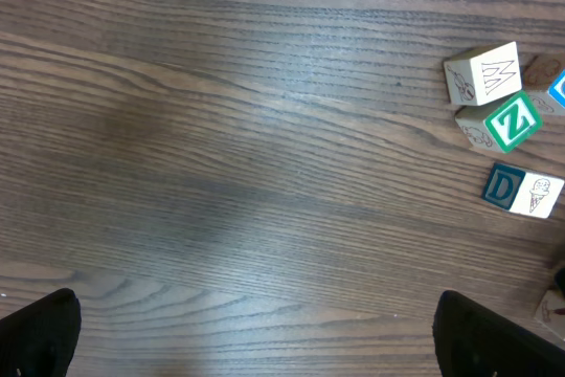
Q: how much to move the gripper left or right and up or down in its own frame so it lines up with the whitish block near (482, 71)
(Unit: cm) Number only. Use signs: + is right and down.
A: 14.2, -4.6
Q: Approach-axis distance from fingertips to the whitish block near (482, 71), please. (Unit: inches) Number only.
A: 5.8
